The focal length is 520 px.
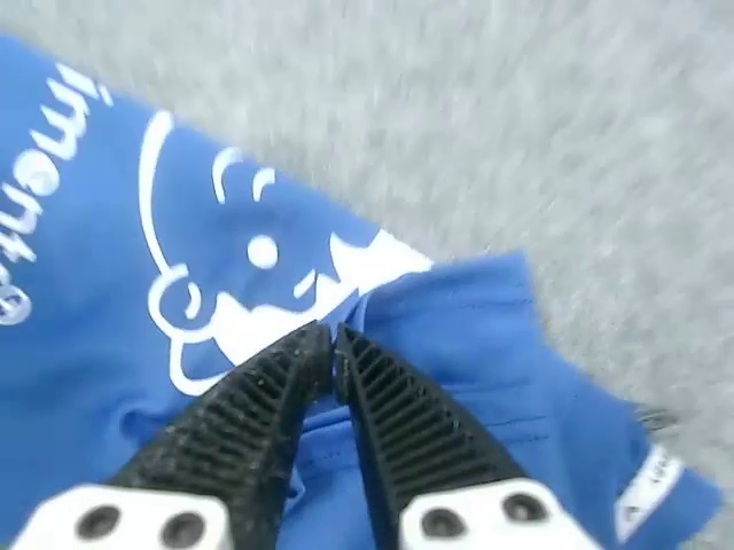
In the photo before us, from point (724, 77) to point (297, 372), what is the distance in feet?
0.736

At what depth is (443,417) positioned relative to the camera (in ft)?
0.329

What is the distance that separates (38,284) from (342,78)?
0.130 metres

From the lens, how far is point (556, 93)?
21.1 cm

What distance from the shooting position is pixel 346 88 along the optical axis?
0.201 meters

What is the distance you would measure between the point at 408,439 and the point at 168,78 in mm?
163

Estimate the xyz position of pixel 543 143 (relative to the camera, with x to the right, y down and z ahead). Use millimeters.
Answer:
(72, -49, 207)

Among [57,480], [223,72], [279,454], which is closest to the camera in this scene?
[279,454]

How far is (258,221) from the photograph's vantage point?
187 millimetres

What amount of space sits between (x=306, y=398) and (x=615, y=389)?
0.133 metres

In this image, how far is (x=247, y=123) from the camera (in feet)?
0.638

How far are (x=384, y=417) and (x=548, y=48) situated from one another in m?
0.177

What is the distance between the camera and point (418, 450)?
0.302ft

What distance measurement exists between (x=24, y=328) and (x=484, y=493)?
160mm

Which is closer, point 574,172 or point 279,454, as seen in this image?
point 279,454

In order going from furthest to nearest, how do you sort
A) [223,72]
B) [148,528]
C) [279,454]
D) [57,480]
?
[223,72] → [57,480] → [279,454] → [148,528]

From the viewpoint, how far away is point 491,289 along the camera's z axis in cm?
17.5

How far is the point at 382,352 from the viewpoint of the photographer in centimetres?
12.2

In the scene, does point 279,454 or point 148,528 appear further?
point 279,454

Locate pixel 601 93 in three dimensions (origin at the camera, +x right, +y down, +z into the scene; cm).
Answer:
(9.8, -7.1, 21.3)

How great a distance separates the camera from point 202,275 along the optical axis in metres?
0.183

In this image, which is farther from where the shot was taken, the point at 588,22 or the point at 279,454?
the point at 588,22

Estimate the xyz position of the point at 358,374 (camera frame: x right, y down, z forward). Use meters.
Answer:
(-0.001, 0.024, 0.117)
